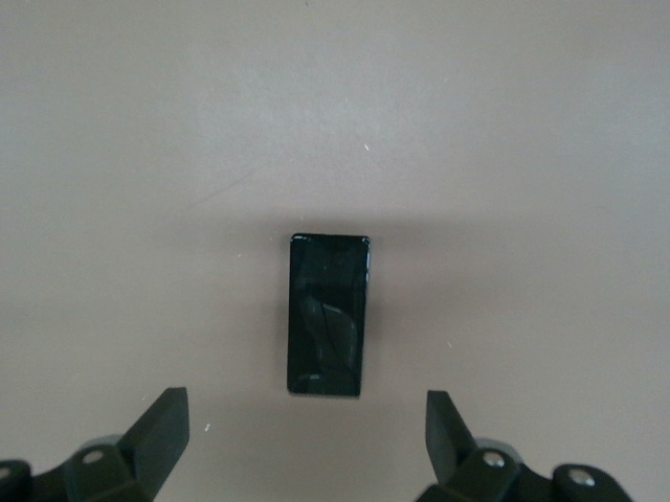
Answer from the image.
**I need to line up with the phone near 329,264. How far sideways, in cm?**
0.5 cm to the right

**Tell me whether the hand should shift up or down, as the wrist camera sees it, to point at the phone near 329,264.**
up

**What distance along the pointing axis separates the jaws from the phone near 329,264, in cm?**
around 20.3 cm

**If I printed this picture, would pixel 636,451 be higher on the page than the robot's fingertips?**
no

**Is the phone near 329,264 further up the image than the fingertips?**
yes

